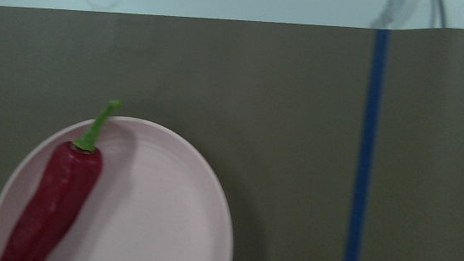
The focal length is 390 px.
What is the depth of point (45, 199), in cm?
29.7
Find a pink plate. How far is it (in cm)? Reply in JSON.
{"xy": [152, 227], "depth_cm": 31.0}
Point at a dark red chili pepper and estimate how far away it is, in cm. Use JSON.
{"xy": [72, 171], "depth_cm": 29.7}
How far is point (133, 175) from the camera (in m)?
0.317
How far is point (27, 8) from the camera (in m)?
0.374
